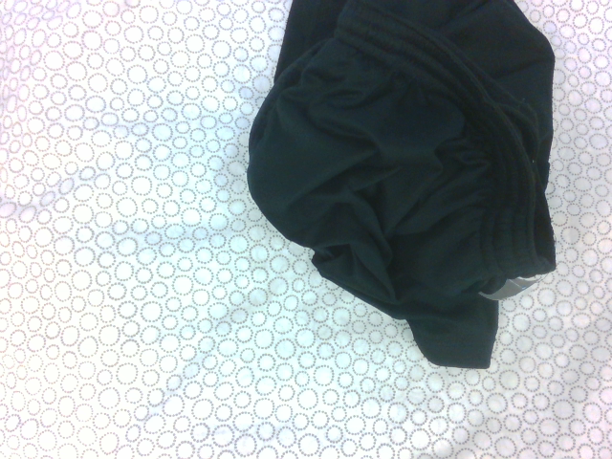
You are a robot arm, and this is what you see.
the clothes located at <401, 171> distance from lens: 43.4 cm
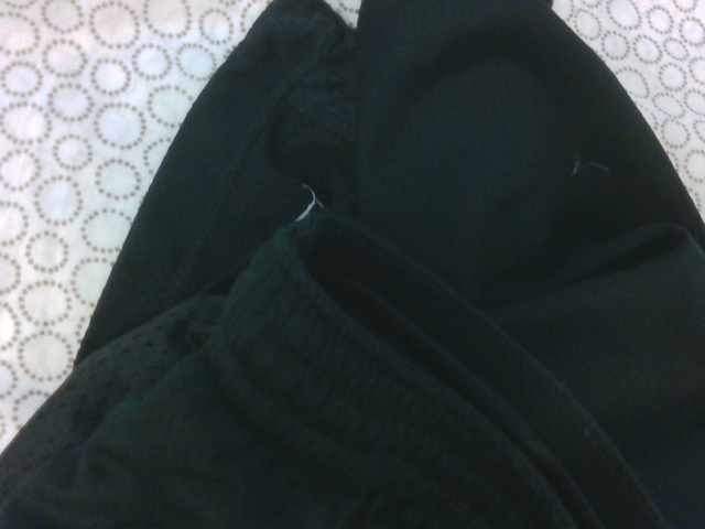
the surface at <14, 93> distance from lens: 24.0 cm
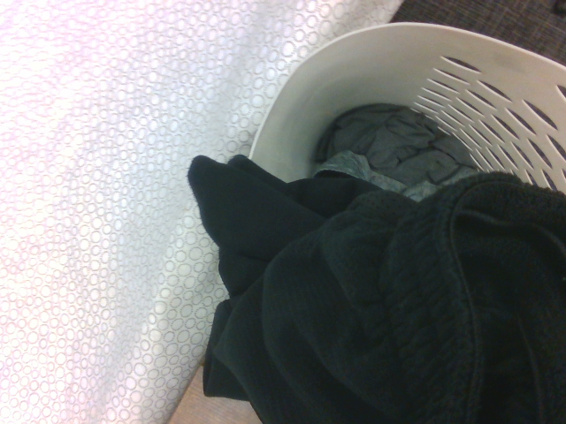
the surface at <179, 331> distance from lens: 67.7 cm
